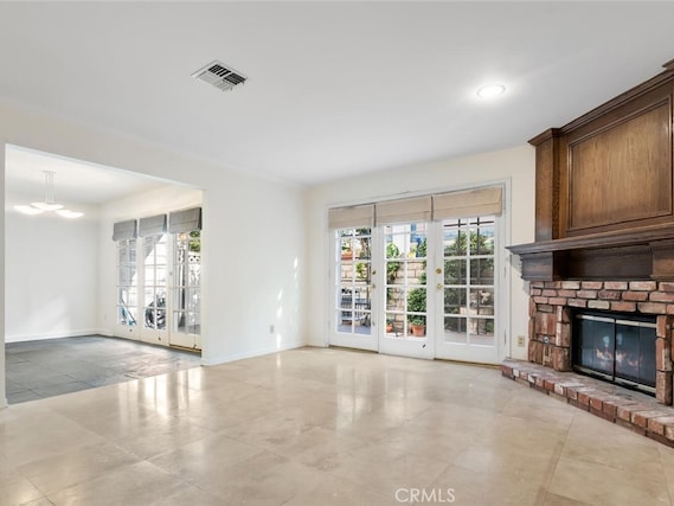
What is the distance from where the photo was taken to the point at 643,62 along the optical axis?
257 centimetres

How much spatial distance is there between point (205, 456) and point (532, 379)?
297cm

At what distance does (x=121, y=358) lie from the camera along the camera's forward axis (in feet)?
17.1

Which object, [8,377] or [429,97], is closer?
[429,97]

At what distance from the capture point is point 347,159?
15.6ft

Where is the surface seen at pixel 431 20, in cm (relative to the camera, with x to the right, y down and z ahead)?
(54, -133, 215)

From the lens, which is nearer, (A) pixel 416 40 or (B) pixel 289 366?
(A) pixel 416 40

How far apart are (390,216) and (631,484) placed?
12.5ft

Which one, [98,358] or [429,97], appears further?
[98,358]

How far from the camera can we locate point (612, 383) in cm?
328

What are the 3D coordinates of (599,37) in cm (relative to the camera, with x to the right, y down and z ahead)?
(161, -132, 229)

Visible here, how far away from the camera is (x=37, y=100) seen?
124 inches

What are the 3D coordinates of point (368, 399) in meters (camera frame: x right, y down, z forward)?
(0.28, 1.30, 3.35)

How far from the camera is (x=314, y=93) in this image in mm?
3018

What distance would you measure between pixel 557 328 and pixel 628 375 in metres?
0.70

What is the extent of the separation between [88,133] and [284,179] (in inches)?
102

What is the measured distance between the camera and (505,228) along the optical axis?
14.4 feet

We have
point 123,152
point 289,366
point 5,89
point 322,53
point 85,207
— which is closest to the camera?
point 322,53

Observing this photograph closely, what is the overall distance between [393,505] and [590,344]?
2.80 metres

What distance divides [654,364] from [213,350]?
174 inches

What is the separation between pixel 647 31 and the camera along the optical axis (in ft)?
7.33

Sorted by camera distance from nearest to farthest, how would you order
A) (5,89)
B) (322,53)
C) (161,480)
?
1. (161,480)
2. (322,53)
3. (5,89)

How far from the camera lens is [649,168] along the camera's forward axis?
2961 millimetres
